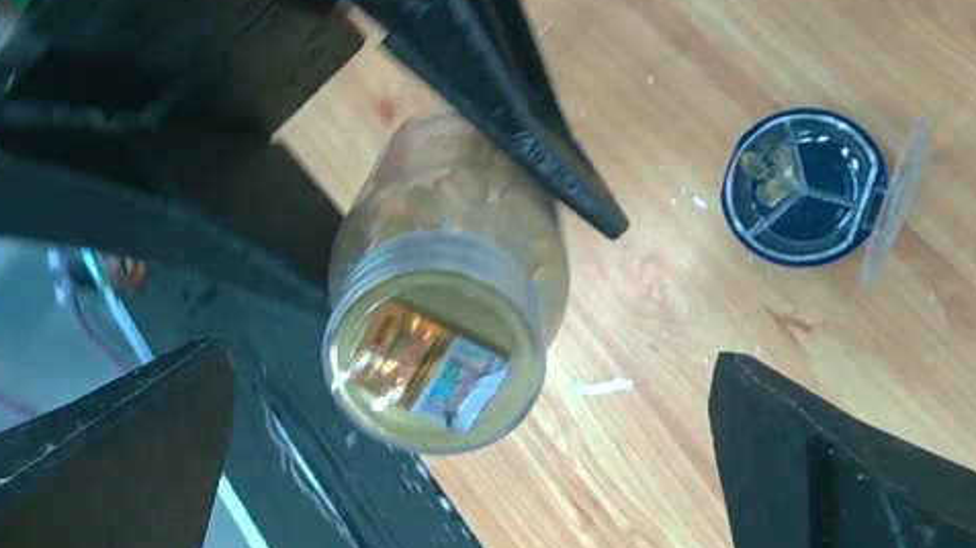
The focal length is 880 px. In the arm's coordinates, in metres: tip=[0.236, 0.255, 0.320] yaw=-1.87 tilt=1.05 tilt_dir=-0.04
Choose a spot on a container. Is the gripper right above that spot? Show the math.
Container: at (449, 254)
Spot straight below the gripper: (478, 364)
Gap right in the image ≈ -0.004 m
Gap up in the image ≈ 0.019 m
Image right, in the arm's axes = (cos(yaw), sin(yaw)) = (cos(-1.87), sin(-1.87)) = (-0.295, -0.956)
Image up, in the arm's axes = (-sin(yaw), cos(yaw)) = (0.956, -0.295)
Move = gap right · image right + gap up · image up = -0.004 · (-0.295, -0.956) + 0.019 · (0.956, -0.295) = (0.019, -0.002) m
Target = tip + move = (0.236, 0.255) + (0.019, -0.002) = (0.255, 0.253) m
Length of the move = √(0.019² + (-0.002)²) = 0.019 m
Lined up (within 0.02 m)? 0.019 < 0.02, so yes
